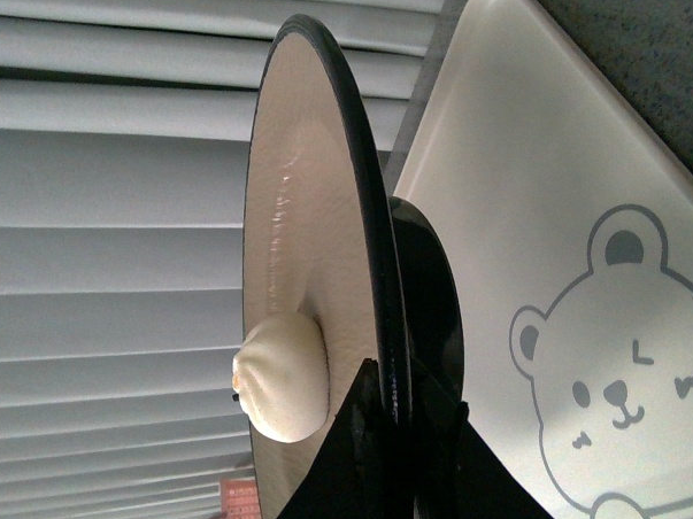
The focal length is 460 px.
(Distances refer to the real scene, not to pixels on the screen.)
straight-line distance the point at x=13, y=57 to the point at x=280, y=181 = 23cm.
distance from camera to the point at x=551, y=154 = 19cm.
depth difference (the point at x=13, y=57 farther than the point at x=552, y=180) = 11cm.
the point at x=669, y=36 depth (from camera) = 15cm.
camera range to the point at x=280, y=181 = 22cm.
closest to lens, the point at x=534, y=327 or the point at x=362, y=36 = The point at x=534, y=327.
